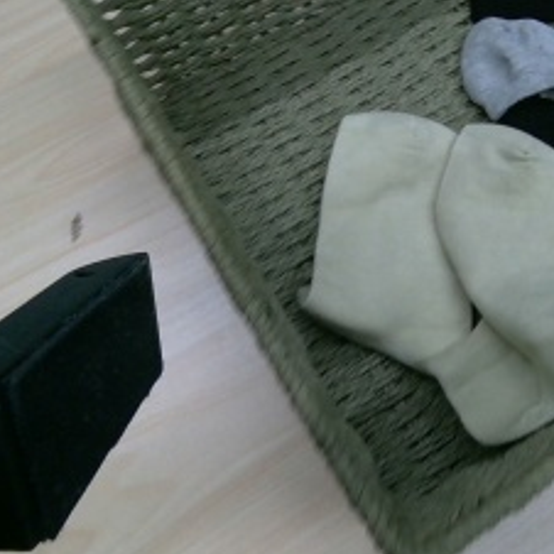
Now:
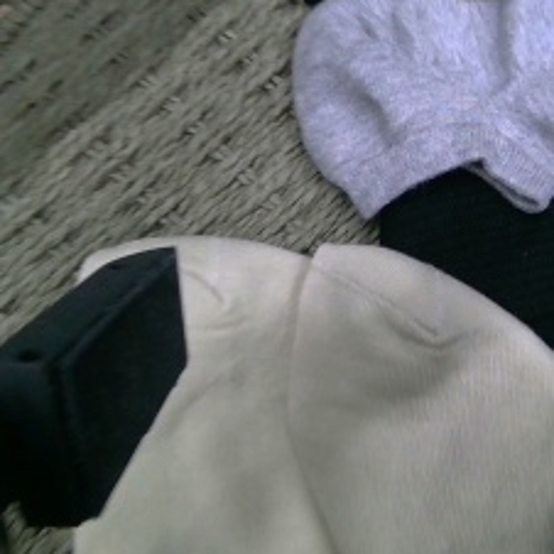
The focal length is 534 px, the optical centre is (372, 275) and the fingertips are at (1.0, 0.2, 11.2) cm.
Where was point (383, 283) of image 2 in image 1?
[501, 137]
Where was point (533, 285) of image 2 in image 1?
out of view
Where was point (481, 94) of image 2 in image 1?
out of view
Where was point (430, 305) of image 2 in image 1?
[524, 152]
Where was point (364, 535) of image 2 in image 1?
[472, 260]
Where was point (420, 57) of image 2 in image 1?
[532, 44]
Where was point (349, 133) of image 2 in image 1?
[490, 77]
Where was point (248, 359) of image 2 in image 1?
[421, 172]
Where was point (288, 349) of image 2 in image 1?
[443, 169]
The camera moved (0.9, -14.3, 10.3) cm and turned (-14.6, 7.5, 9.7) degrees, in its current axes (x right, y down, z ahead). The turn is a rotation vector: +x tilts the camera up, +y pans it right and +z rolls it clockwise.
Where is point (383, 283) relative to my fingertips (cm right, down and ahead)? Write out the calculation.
In image 1: (501, 137)
Lens distortion: small
With the camera's turn undone = (501, 137) rotated by (14.6, -7.5, -9.7) degrees = (400, -33)
Disparity in y = -33 - 283 = -316 px
Pixels from centre = -33 - 275 = -308 px
Depth = (focal length × move down - pixels from centre × move ahead) / disparity = (534 × (-14.3) - (-308) × 10.3) / (-316) = (-7636.2 - (-3172.4)) / (-316) = -4463.8 / (-316) = 14.1 cm
Right of the camera = (x - centre x) × depth / focal length = (383 - 372) × 14.1 / 534 = 0.3 cm
Down from the camera = (y - centre y) × depth / focal length = (283 - 275) × 14.1 / 534 = 0.2 cm
Offset = (right, down, depth) - fingertips = (0.3, 0.2, 14.1) - (1.0, 0.2, 11.2) = (-0.7, 0.0, 2.9) cm
Would closing now pinch that exact spot? no
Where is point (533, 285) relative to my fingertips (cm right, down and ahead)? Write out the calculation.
In image 1: out of view, so can't triangulate
Depth by eye ≈ 15.2 cm
Right of the camera = (x - centre x) × depth / focal length = (533 - 372) × 15.2 / 534 = 4.6 cm
Down from the camera = (y - centre y) × depth / focal length = (285 - 275) × 15.2 / 534 = 0.3 cm
Offset = (right, down, depth) - fingertips = (4.6, 0.3, 15.2) - (1.0, 0.2, 11.2) = (3.6, 0.1, 4.0) cm
Would closing now pinch that exact spot? no
